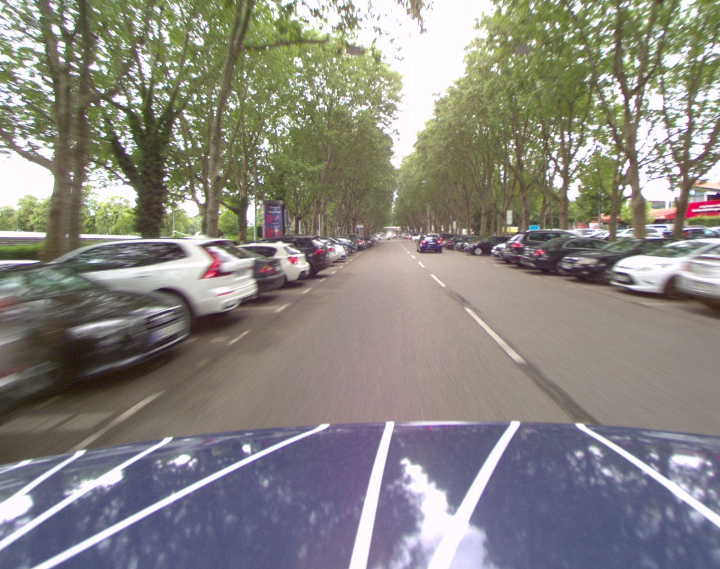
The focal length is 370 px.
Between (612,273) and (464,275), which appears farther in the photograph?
(464,275)

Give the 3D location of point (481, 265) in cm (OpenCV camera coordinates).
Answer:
(613, -97, 1814)

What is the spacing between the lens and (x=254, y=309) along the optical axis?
363 inches

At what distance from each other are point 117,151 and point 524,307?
2538 centimetres

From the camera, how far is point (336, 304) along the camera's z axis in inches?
365

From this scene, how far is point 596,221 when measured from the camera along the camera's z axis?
6878 cm

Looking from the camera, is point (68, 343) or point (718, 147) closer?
point (68, 343)

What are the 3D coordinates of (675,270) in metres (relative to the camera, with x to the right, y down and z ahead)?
(7.21, -0.30, 7.91)

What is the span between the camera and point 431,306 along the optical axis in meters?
8.40

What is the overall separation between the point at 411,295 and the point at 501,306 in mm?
2478

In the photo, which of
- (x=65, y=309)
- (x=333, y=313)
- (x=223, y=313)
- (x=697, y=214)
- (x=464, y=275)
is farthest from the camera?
(x=697, y=214)

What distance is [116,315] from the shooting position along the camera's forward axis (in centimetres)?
468

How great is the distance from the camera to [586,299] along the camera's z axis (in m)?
8.87

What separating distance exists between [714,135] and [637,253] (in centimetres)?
1998

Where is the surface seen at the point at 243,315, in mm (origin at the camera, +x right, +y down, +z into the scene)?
(-2529, 638, 8578)

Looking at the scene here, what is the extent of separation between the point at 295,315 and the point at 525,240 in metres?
11.3

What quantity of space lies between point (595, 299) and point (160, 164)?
24.1m

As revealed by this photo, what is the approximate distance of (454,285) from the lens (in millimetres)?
11221

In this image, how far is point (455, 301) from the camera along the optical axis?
869 cm

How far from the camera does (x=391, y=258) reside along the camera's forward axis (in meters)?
23.9

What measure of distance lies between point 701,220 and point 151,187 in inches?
2236

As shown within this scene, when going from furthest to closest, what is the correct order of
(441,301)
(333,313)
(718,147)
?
1. (718,147)
2. (441,301)
3. (333,313)
